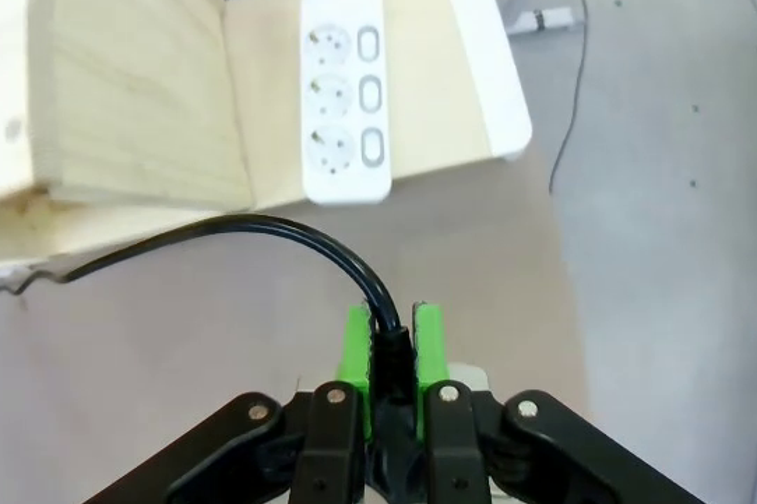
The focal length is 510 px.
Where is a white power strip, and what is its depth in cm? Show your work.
Location: (344, 94)
Endpoints: (301, 78), (386, 74)
Size in the image = √((386 − 301)² + (78 − 74)²) = 85 px
Physical size ≈ 6.8 cm
Depth = focal length × physical size / size in the image = 510 × 6.8 / 85 = 40.8 cm
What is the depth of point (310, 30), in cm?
39.2
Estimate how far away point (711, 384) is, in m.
1.348
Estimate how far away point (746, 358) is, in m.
1.350
